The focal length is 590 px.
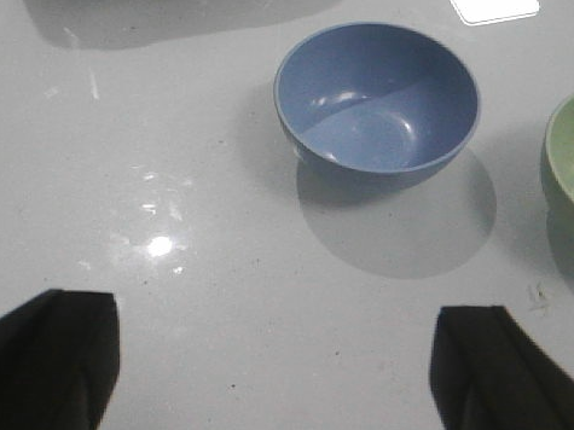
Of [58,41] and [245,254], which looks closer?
[245,254]

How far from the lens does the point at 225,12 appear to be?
1.676 ft

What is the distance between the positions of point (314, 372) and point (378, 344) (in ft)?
0.136

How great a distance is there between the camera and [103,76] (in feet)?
1.533

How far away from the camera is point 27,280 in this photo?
371mm

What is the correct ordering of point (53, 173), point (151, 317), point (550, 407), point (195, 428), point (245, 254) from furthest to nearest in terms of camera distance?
1. point (53, 173)
2. point (245, 254)
3. point (151, 317)
4. point (195, 428)
5. point (550, 407)

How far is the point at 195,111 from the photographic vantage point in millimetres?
449

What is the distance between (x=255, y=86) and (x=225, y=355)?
0.218m

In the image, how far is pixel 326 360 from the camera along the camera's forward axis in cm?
34.5

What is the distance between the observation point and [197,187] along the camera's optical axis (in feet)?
1.345

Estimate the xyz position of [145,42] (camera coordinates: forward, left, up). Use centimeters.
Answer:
(48.9, 11.7, 14.3)

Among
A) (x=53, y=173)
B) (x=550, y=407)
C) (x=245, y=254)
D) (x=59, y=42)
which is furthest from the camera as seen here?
(x=59, y=42)

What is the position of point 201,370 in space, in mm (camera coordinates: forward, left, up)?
(342, 49, -89)

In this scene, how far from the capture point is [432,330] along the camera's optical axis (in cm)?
35.6

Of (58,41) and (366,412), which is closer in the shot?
(366,412)

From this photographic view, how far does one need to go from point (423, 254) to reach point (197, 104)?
0.203m

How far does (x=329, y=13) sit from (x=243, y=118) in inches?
5.49

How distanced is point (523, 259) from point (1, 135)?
0.374m

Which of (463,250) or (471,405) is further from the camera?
(463,250)

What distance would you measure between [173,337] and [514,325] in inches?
10.94

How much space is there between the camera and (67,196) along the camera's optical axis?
1.330ft

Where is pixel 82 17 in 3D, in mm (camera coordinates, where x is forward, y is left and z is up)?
(505, 174, 169)

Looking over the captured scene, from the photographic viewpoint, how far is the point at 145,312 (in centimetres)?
36.0
